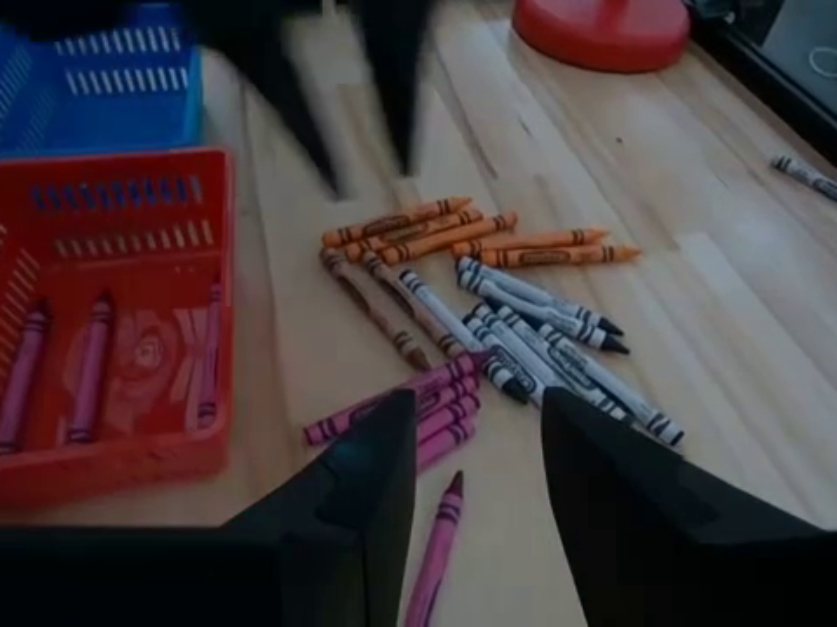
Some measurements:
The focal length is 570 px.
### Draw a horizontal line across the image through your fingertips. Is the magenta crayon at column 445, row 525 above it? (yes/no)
No

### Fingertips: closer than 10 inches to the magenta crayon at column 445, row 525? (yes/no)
Yes

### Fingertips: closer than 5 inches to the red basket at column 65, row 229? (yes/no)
No

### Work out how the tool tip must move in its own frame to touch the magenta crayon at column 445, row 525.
Left 0.2 inches, then down 3.6 inches, then forward 3.0 inches

